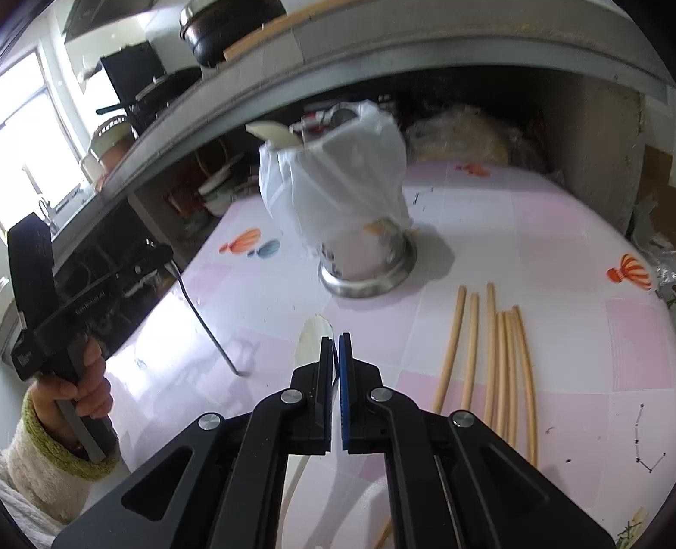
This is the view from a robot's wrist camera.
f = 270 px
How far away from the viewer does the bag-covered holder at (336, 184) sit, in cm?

Roughly 18.8cm from the viewpoint.

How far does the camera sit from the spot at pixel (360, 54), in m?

That's 0.250m.

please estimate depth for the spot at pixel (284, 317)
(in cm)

29.5cm.

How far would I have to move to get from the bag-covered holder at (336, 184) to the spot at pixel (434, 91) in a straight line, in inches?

My estimate is 27.1in.

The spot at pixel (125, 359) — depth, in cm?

33.3cm, roughly.

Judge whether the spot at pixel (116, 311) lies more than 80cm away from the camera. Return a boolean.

True

